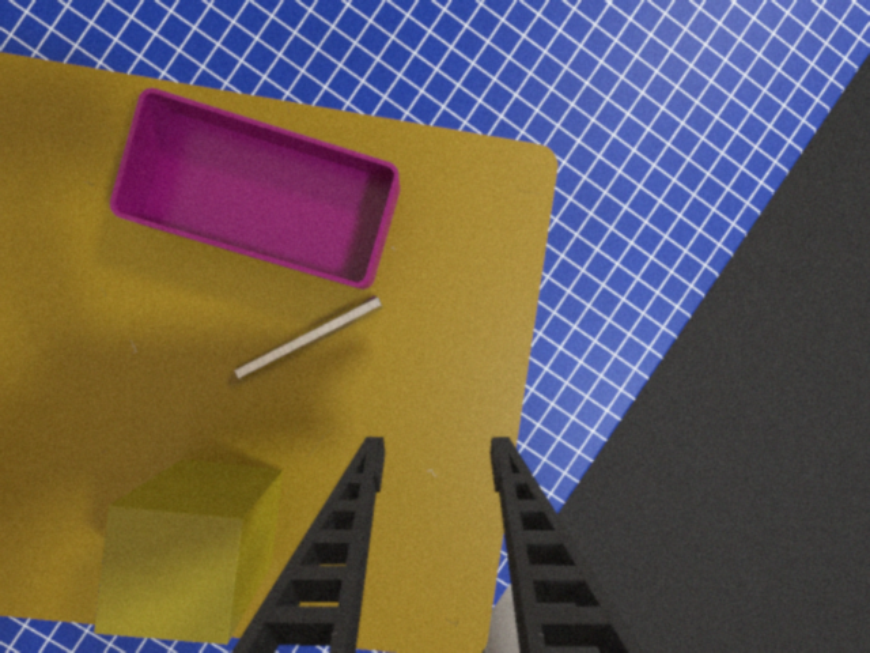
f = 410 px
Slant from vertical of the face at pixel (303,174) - 90°
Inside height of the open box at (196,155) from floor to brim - 0.020 m
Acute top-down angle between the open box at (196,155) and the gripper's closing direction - 16°
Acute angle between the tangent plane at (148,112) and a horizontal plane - 90°
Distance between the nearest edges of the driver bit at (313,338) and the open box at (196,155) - 0.005 m
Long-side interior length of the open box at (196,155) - 0.118 m
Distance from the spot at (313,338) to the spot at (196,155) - 0.109 m
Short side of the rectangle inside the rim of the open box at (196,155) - 0.056 m
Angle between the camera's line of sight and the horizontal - 86°
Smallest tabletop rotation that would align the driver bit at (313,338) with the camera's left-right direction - 27°
